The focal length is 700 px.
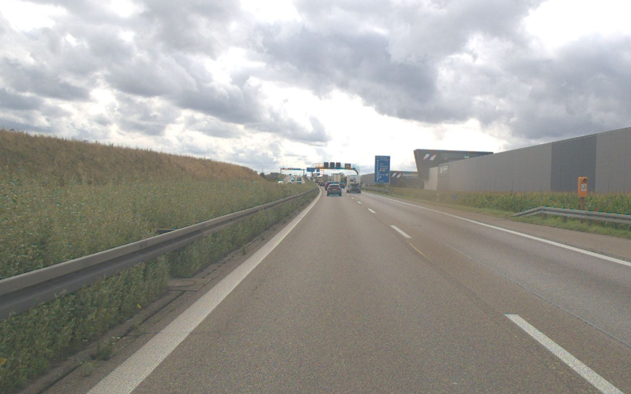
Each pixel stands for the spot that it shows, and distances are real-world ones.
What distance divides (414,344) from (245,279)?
4.94 m

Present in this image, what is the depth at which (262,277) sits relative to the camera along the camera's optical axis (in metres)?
11.5

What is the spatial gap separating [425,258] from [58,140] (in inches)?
2583

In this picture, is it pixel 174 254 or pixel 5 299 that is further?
pixel 174 254

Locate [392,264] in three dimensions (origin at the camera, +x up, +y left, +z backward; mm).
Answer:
(-1237, -1490, -13563)

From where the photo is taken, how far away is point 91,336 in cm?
683

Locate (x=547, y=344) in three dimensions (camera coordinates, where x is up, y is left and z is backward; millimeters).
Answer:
(-1368, -2253, -6734)

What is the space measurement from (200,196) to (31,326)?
31.4 feet

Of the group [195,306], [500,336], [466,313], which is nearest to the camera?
[500,336]

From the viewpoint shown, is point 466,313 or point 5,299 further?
point 466,313

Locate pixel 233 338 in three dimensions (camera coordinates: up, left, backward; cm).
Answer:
(-133, 80, -706)

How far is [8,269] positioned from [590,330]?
571cm

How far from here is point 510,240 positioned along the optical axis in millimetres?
19310

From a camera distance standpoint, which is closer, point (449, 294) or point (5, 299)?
point (5, 299)

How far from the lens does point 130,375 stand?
576 centimetres

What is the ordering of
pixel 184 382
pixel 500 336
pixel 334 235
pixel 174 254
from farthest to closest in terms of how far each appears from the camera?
pixel 334 235, pixel 174 254, pixel 500 336, pixel 184 382

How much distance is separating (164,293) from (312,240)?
9613 mm

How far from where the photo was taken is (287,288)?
33.9 feet

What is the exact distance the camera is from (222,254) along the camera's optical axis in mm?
14362

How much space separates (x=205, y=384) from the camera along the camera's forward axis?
5.47 m

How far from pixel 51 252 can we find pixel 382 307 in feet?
13.6

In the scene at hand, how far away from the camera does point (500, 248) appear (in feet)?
55.8

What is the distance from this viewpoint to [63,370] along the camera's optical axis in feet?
19.5
